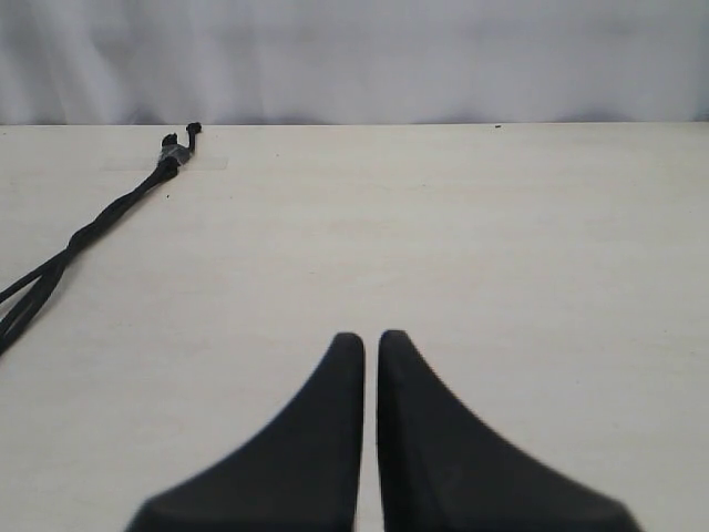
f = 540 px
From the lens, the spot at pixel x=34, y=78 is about 688 mm away.
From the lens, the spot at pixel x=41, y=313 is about 413 mm away.
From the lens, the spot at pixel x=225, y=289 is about 431 mm away.
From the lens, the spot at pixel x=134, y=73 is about 679 mm away.
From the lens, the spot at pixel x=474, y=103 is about 684 mm away.
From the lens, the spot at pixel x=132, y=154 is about 638 mm away.
